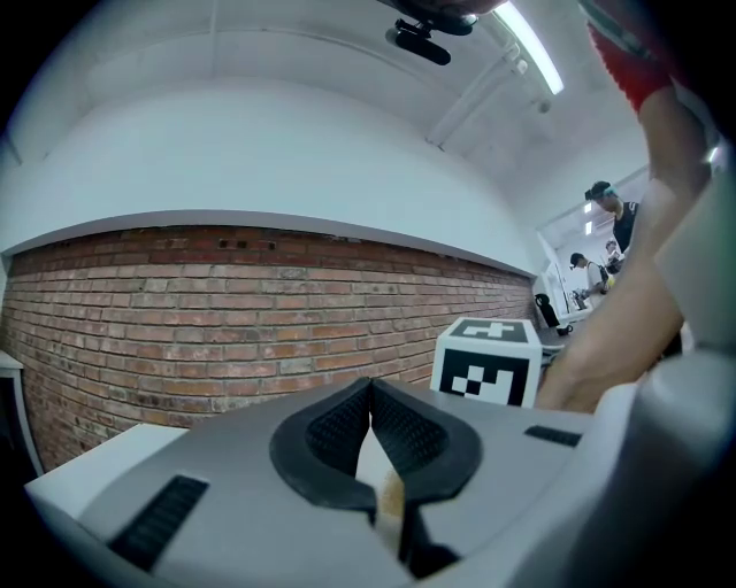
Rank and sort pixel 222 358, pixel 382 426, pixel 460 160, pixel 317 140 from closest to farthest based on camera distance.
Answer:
pixel 382 426 → pixel 222 358 → pixel 317 140 → pixel 460 160

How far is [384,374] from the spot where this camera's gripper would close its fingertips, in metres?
0.67

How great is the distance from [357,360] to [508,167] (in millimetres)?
3729

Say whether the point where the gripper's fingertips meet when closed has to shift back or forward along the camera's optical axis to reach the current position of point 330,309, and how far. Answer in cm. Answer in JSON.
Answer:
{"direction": "forward", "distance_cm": 57.6}

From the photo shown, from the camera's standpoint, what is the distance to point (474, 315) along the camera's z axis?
1.12 metres

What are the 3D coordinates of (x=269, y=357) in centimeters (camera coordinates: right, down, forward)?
(-34.4, 22.6, 54.1)

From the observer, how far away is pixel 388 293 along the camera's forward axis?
2.743 ft

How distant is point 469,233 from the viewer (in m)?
1.16

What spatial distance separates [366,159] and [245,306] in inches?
40.35

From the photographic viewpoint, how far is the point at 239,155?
553 mm

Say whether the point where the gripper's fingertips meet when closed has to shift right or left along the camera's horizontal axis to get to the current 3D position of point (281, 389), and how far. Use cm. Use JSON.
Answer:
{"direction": "left", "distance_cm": 31.2}

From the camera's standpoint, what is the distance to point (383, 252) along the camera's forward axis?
2.940 ft

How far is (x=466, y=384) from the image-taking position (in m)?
0.09

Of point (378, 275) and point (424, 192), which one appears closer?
point (378, 275)

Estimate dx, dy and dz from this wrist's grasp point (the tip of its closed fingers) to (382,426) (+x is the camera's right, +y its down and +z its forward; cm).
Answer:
(0.1, 2.6, -2.2)

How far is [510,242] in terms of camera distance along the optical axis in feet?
5.34

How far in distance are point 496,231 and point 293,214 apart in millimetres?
1857

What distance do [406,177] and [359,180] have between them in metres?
0.41

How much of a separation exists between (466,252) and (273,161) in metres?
1.24

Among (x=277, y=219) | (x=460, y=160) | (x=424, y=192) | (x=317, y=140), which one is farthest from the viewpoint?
(x=460, y=160)

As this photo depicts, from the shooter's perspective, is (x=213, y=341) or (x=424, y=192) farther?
(x=424, y=192)

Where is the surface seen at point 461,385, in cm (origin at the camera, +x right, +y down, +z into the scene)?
(5.9, 5.8, 9.4)

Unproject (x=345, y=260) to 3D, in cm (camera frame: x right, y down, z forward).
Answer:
(-10.3, -15.4, 78.2)

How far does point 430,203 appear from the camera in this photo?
1.03 m

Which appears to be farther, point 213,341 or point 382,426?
point 213,341

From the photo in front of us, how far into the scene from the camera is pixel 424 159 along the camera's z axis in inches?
49.55

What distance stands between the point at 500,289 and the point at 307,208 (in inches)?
69.26
